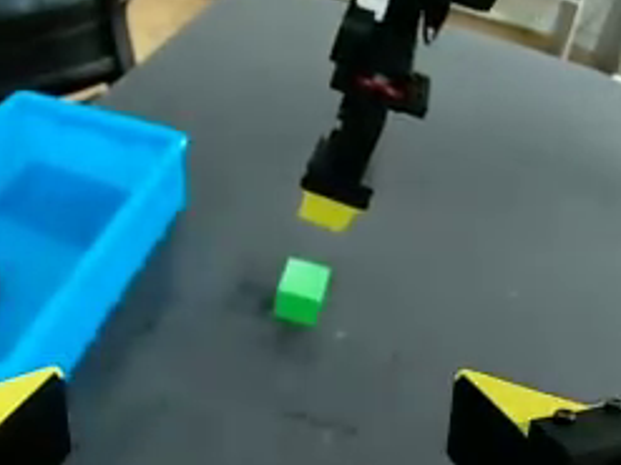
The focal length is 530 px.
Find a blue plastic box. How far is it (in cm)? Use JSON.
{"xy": [54, 189], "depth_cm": 43.5}
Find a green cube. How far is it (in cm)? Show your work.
Position in the image: (300, 297)
Endpoints: (293, 323), (310, 262)
Size in the image = sqrt((310 - 293)**2 + (323 - 262)**2) = 63 px
Physical size ~ 4.3 cm
Distance = focal length * physical size / size in the image = 530 * 4.3 / 63 = 36.2 cm
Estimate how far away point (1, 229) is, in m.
0.395
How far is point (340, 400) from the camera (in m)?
0.312
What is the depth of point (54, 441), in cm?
9.5
